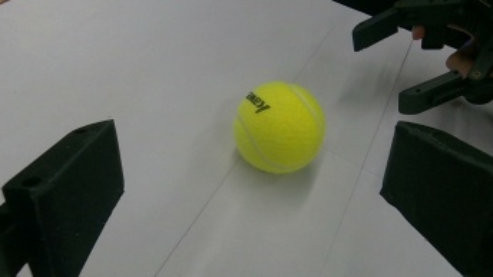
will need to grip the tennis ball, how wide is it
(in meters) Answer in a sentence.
A gripper closing on the tennis ball needs an opening of about 0.06 m.
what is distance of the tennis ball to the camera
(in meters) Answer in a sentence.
In camera coordinates, the tennis ball has a depth of 0.20 m.
